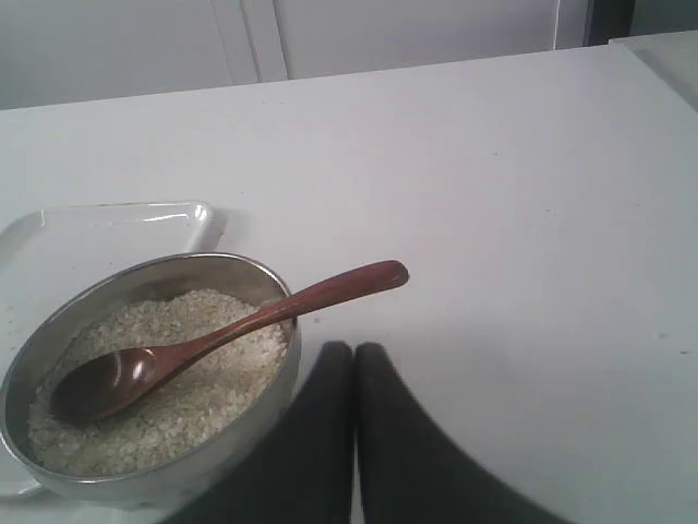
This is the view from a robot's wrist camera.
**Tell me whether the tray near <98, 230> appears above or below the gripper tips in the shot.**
above

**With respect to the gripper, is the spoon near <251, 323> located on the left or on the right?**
left

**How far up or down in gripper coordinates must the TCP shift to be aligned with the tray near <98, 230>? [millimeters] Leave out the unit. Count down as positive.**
90

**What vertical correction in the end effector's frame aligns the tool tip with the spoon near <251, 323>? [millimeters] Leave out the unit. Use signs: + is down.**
58

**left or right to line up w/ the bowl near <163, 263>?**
left

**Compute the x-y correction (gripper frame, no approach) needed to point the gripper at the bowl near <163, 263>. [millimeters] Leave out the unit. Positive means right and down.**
(-107, 54)

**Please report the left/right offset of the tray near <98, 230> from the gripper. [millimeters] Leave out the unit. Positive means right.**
-218

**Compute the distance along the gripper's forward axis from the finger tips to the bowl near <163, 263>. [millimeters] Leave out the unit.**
195

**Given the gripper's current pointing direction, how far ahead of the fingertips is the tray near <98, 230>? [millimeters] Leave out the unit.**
357

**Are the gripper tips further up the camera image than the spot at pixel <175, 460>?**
yes

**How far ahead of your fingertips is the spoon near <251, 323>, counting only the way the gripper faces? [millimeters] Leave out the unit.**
129

